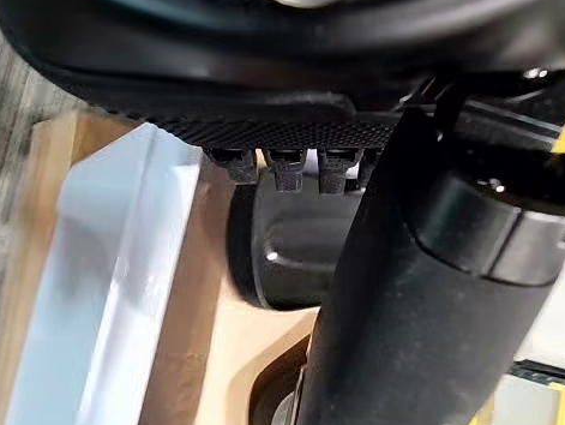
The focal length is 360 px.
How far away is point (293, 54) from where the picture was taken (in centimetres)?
5.2

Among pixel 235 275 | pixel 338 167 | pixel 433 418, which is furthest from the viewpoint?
pixel 235 275

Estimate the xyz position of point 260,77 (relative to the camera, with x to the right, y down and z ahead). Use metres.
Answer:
(-0.003, -0.021, 0.057)

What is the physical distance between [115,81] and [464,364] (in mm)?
77

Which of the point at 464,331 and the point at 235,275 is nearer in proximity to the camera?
the point at 464,331

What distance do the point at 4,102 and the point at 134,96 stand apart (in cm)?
59.4

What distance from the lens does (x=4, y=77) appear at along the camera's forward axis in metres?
0.527

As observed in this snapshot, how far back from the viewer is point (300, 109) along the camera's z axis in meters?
0.067

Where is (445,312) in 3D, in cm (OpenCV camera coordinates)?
(2.9, 1.8, 6.2)

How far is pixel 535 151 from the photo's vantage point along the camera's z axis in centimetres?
5.7

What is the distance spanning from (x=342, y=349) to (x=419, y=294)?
0.023 m

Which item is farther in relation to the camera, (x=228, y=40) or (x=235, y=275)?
(x=235, y=275)

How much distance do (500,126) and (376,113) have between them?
22 mm

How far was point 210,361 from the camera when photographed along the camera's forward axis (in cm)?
33.0

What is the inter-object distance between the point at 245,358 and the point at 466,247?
318 mm

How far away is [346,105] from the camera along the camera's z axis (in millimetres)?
65

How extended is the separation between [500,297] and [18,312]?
0.576 m

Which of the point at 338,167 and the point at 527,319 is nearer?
the point at 527,319

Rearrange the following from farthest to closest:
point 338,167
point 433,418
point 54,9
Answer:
point 338,167 > point 433,418 > point 54,9

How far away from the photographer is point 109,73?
5.8cm

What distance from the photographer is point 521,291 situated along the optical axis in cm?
5.8

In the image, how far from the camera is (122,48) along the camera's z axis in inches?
2.15

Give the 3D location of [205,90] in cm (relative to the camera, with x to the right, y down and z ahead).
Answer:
(-1.2, -2.0, 6.1)
